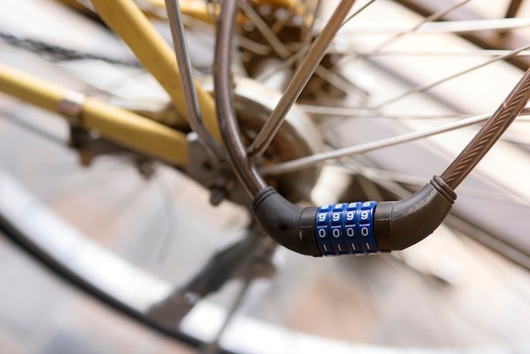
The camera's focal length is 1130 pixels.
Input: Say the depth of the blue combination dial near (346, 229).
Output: 0.487 m
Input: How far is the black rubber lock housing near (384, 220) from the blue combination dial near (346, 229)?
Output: 0.017 m
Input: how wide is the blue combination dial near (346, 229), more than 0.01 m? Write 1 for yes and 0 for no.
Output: 1
